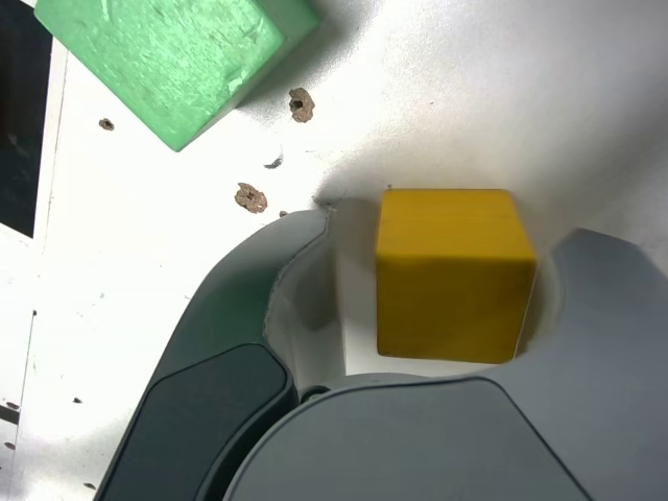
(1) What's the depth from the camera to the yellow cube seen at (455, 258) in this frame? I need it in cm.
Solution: approx. 10.0cm
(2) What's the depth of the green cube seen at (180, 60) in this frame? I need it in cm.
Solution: approx. 8.6cm
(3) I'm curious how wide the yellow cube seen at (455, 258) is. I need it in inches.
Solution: approx. 1.5in
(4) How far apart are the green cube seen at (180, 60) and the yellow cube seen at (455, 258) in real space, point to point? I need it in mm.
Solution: approx. 77mm
